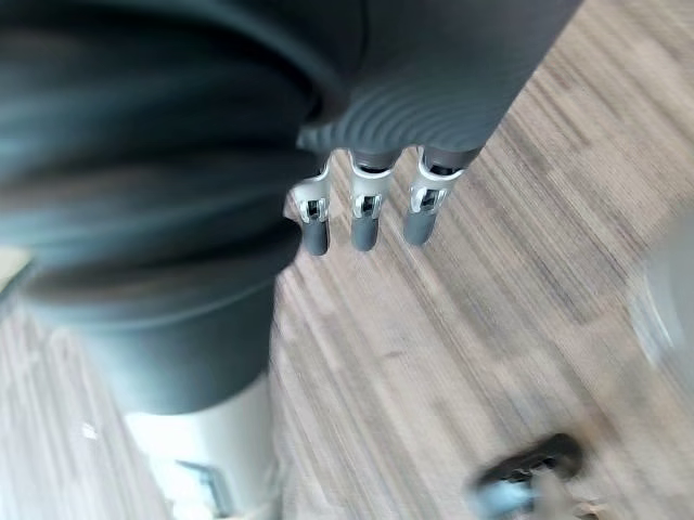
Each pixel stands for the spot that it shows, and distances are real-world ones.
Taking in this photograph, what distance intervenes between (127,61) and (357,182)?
129mm

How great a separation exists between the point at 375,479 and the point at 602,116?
0.728 m

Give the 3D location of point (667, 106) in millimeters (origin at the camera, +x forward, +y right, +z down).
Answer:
(482, 494, -253)

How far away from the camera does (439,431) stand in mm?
579

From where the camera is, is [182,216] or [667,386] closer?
[182,216]

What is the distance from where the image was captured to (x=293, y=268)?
0.712 metres

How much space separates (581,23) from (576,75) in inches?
3.58

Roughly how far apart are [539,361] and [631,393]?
0.406 feet

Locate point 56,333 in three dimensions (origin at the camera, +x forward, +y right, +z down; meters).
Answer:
(1.046, -0.894, 0.186)

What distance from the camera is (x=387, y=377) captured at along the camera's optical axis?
0.620m

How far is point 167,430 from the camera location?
67 millimetres

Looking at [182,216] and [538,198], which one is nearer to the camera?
[182,216]

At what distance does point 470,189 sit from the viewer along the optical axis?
1.895 ft

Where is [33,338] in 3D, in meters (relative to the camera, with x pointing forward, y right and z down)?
(1.097, -1.022, 0.214)

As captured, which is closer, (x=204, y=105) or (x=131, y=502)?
(x=204, y=105)

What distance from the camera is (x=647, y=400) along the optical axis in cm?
47.1

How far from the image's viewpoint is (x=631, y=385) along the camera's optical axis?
479 mm

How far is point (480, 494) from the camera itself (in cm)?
54.3

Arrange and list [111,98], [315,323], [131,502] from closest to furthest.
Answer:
[111,98]
[315,323]
[131,502]

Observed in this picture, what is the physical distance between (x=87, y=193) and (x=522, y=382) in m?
0.620

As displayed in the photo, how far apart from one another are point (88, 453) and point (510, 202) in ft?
4.154

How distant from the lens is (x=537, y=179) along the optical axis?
1.772 ft

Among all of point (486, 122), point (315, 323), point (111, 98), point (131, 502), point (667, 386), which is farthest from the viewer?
point (131, 502)
